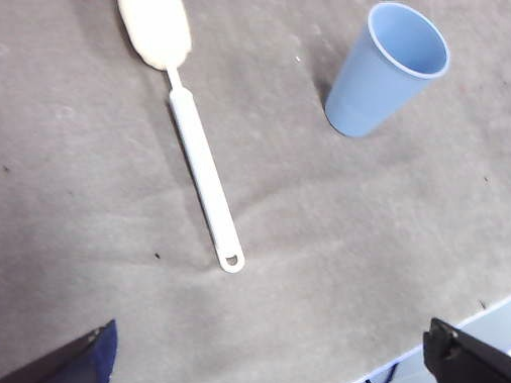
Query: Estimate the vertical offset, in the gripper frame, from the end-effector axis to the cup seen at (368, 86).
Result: up by 5.9 centimeters
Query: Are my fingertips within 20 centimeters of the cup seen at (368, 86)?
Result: no
